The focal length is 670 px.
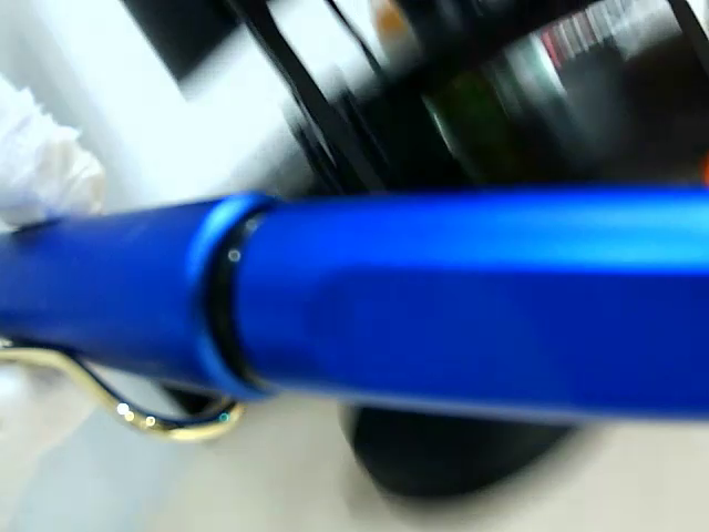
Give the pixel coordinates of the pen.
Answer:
(443, 300)

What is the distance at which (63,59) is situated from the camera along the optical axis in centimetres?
33.4

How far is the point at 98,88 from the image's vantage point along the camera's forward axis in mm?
351

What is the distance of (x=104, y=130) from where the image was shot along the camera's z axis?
35.7cm

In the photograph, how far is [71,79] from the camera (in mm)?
339
